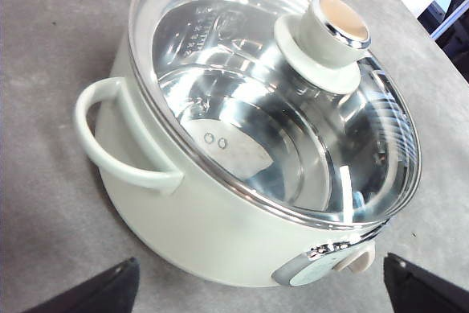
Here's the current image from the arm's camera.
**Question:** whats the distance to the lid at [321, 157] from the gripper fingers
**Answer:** 25.1 cm, roughly.

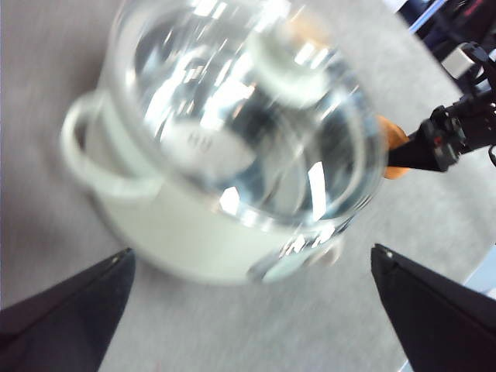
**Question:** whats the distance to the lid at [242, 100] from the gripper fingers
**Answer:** 28.6 cm, roughly.

